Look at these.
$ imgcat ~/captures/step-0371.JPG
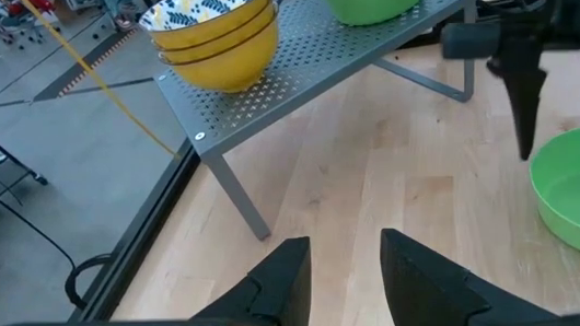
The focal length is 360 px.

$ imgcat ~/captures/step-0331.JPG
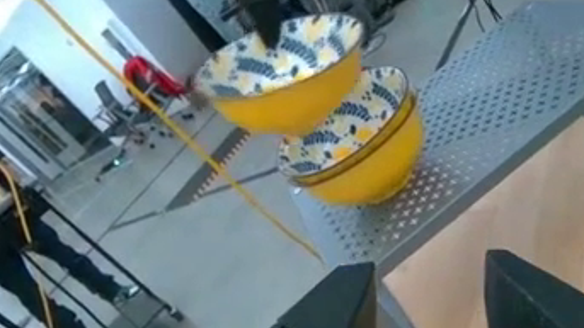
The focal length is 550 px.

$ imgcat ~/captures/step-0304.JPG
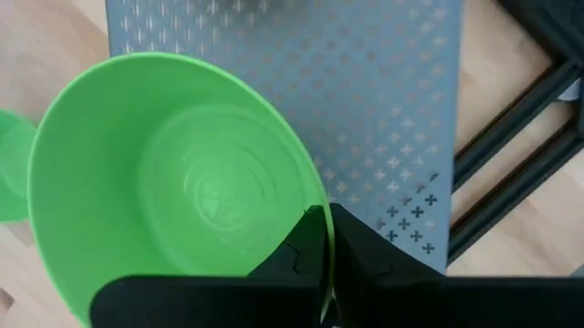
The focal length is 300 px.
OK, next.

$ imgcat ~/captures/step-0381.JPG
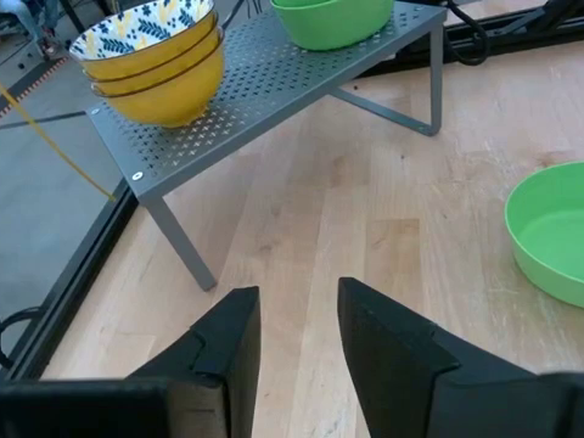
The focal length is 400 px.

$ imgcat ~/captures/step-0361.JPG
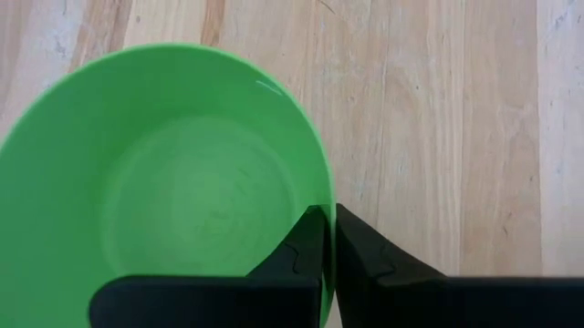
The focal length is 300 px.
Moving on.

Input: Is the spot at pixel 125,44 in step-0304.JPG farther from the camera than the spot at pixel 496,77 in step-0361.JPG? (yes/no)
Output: yes
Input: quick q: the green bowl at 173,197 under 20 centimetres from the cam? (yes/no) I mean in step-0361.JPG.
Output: yes
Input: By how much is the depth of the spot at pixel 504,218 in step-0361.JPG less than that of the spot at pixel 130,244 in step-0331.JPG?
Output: 416 centimetres
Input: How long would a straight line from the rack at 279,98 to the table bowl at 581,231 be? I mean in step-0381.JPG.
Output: 26 centimetres
